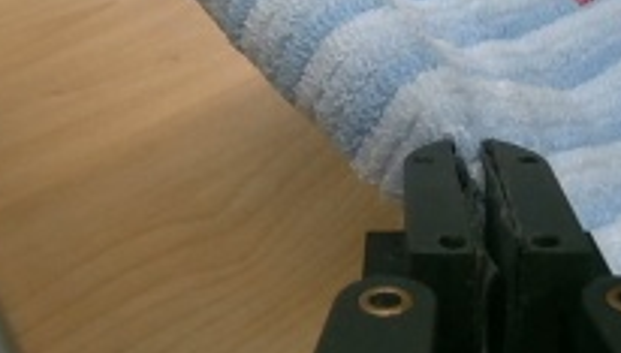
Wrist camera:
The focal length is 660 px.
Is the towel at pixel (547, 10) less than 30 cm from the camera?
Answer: Yes.
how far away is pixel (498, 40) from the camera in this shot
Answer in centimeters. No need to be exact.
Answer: 17 cm.
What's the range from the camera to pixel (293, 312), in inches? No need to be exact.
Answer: 9 in.
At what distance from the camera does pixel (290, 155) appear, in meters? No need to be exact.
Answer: 0.29 m.
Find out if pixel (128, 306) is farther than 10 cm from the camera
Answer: Yes.
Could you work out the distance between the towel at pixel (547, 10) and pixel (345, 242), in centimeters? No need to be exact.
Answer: 12 cm.
